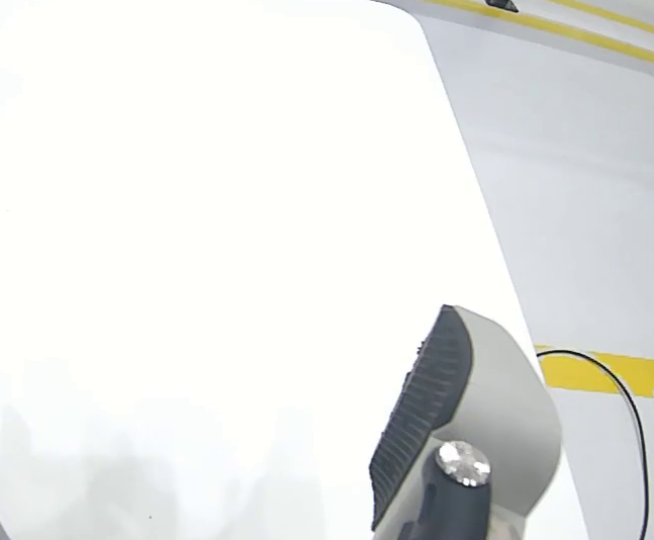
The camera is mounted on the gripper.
the surface at (314, 62) distance from lens (millimetres) = 348
lens-to-surface at (254, 401) distance (millimetres) = 200
range to the surface at (22, 347) (millimetres) = 176
3D dist the surface at (449, 38) to the surface at (45, 406) (millimetres) = 1901
the surface at (608, 38) z distance from camera (millimetres) = 2185
depth to the surface at (449, 38) (millimetres) = 1802
the surface at (45, 406) camera range (millimetres) = 168
the surface at (253, 477) depth (from camera) (millimetres) = 184
